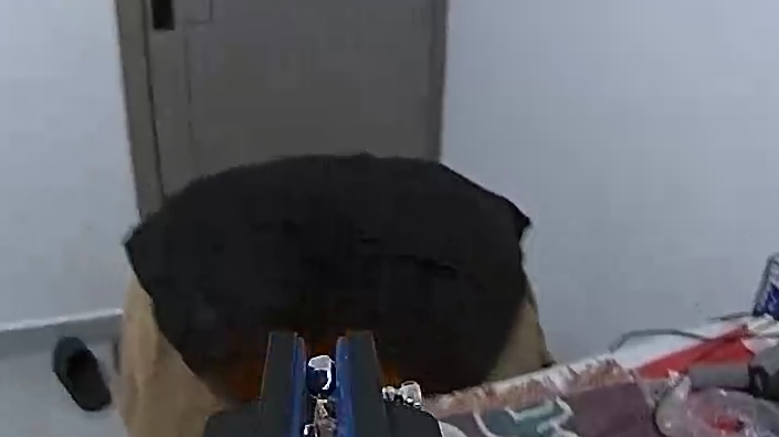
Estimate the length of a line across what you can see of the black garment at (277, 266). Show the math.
Real size ~ 48.5 cm
Edge pixels: (128, 258), (524, 281)
Apparent size = sqrt((524 - 128)**2 + (281 - 258)**2) = 397 px
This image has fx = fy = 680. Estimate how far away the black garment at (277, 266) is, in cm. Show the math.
Distance from the camera = focal length * real size / apparent size = 680 * 48.5 / 397 = 83.1 cm
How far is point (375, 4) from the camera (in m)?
1.779
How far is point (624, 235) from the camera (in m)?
1.271
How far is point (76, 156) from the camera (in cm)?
168.1
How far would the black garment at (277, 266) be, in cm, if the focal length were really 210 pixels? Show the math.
Distance from the camera = focal length * real size / apparent size = 210 * 48.5 / 397 = 25.7 cm
